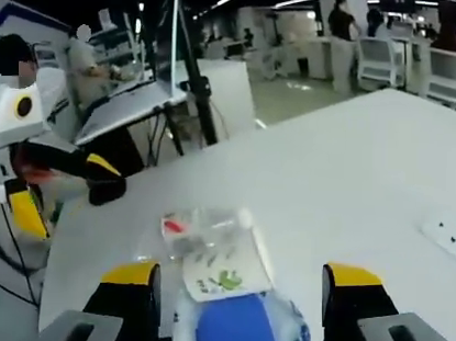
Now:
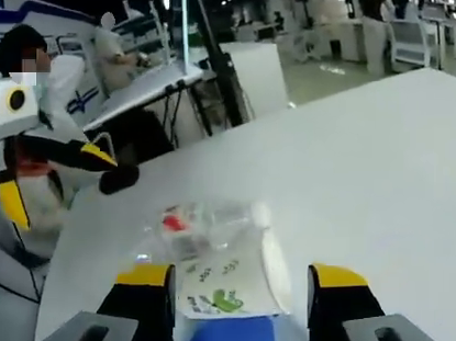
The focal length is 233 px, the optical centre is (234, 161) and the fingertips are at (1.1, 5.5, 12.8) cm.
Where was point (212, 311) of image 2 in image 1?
[217, 291]
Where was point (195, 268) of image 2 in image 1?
[202, 256]
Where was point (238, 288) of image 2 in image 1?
[238, 268]
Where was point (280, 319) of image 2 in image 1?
[268, 296]
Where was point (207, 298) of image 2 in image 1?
[213, 279]
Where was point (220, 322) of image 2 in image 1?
[221, 303]
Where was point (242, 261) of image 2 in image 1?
[237, 248]
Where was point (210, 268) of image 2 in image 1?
[214, 255]
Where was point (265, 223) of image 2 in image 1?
[248, 224]
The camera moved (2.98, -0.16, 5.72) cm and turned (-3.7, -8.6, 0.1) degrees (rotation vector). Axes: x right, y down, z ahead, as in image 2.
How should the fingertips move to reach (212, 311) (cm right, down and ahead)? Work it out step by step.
Match in image 1: (217, 291)
Lens distortion: large, but it has little effect on this depth
Without the rotation = (217, 291) rotated by (3.7, 8.6, -0.1) degrees = (252, 272)
Shift in x = 252 - 212 = 40 px
Pixels from centre = 252 - 234 = 18 px
Depth = (focal length * move right - pixels from centre * move ahead) / shift = (233 * 2.98 - 18 * 5.72) / 40 = (694.34 - 102.96) / 40 = 591.38 / 40 = 14.8 cm
Right of the camera ~ -1.7 cm
Down from the camera ~ 11.3 cm
From the fingertips = (right, down, depth) - fingertips = (-1.7, 11.3, 14.8) - (1.1, 5.5, 12.8) = (-2.8, 5.8, 2.0) cm
Between the fingers? no
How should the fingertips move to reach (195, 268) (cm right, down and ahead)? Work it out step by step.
Match in image 1: (202, 256)
Lens distortion: large, but it has little effect on this depth
Without the rotation = (202, 256) rotated by (3.7, 8.6, -0.1) degrees = (238, 238)
Shift in x = 238 - 195 = 43 px
Pixels from centre = 238 - 234 = 4 px
Depth = (focal length * move right - pixels from centre * move ahead) / shift = (233 * 2.98 - 4 * 5.72) / 43 = (694.34 - 22.88) / 43 = 671.46 / 43 = 15.6 cm
Right of the camera ~ -2.9 cm
Down from the camera ~ 7.8 cm
From the fingertips = (right, down, depth) - fingertips = (-2.9, 7.8, 15.6) - (1.1, 5.5, 12.8) = (-4.0, 2.3, 2.8) cm
Between the fingers? no
